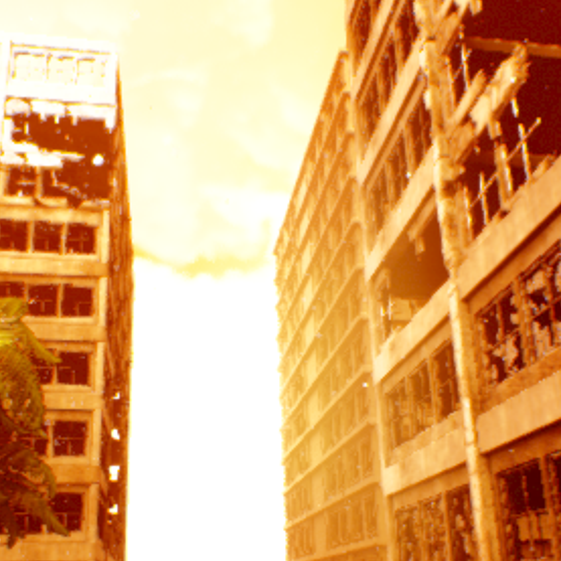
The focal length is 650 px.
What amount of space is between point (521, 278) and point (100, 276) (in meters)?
21.1

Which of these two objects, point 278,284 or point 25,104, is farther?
point 278,284

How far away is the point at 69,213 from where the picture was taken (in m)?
29.7

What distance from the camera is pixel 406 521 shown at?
50.7 ft

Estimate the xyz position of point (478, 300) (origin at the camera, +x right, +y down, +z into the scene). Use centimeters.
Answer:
(366, 48, 1226)

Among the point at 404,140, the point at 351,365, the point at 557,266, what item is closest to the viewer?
the point at 404,140

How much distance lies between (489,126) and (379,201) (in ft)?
23.6

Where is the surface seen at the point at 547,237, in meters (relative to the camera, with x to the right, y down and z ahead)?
(4.06, -0.54, 10.31)

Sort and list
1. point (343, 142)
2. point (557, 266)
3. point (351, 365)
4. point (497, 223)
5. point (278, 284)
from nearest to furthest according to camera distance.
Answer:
point (497, 223) < point (557, 266) < point (351, 365) < point (343, 142) < point (278, 284)

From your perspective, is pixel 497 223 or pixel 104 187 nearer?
pixel 497 223

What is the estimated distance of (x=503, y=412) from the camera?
35.1 ft

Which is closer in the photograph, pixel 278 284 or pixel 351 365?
pixel 351 365

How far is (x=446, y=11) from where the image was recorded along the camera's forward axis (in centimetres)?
1508

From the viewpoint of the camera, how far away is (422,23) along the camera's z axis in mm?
15958

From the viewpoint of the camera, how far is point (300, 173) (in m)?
54.8

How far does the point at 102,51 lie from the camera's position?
111 ft

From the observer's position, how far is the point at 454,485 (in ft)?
40.7

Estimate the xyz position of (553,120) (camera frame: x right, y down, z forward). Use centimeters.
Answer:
(705, -389, 1814)

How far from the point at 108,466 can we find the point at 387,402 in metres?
17.7

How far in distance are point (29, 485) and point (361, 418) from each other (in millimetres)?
22618

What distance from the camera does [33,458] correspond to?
47.0 feet

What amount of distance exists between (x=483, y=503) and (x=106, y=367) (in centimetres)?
2168

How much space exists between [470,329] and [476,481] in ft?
9.49
